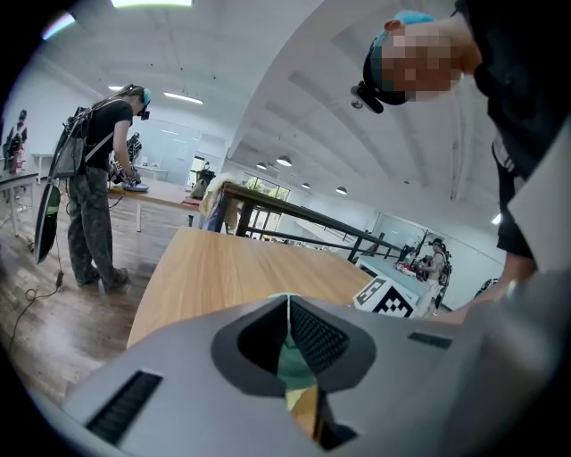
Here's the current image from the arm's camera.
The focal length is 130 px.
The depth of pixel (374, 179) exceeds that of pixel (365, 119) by 2.58 meters.
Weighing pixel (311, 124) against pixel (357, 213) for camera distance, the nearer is pixel (311, 124).
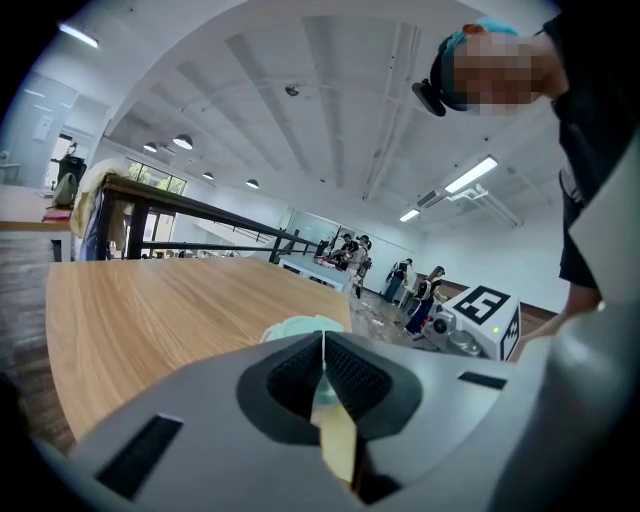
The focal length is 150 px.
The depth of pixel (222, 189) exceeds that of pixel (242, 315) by 5.01 meters.
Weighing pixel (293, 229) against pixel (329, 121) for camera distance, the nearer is pixel (329, 121).
